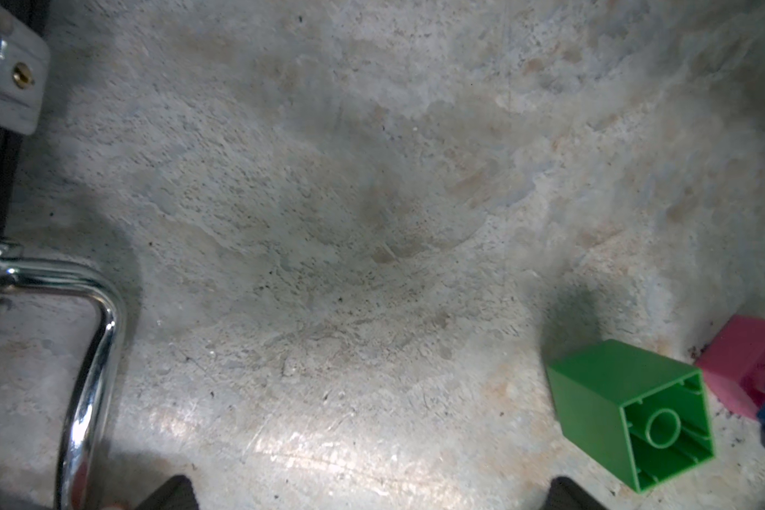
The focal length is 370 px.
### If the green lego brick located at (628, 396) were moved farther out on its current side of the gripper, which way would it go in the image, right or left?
right

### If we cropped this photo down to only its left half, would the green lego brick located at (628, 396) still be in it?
no

